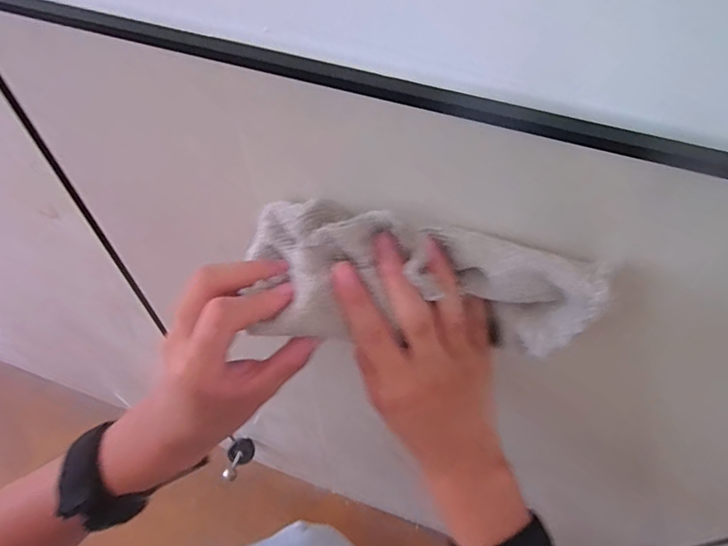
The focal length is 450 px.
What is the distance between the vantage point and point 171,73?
1.267 ft

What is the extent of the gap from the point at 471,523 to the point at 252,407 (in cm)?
15.1

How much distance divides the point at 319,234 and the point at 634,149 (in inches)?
5.69

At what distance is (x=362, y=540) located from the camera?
76.2 cm

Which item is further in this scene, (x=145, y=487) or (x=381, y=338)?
(x=145, y=487)

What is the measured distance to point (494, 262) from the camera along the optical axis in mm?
220

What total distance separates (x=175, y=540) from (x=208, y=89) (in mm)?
747

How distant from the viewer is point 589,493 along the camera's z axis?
532 millimetres

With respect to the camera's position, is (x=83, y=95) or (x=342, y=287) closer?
(x=342, y=287)

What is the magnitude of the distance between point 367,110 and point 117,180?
25.7 cm

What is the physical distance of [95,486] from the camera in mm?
276

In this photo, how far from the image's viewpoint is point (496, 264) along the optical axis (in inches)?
8.65

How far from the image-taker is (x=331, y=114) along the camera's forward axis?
497mm

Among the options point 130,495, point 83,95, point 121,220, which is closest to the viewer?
point 130,495

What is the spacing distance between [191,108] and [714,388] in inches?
21.64

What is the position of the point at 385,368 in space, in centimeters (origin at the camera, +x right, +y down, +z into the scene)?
(1.3, 5.4, 25.4)

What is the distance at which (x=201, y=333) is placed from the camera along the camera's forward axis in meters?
0.235

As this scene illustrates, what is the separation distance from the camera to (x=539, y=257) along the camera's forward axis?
8.38 inches

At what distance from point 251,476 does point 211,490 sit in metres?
0.072

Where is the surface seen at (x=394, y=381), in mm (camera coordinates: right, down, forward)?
(18, 62, 258)

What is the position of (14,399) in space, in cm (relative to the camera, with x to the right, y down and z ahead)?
(-78.9, 28.6, 105.9)

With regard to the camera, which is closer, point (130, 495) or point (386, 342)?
point (386, 342)

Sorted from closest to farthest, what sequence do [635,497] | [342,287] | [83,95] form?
[342,287]
[83,95]
[635,497]
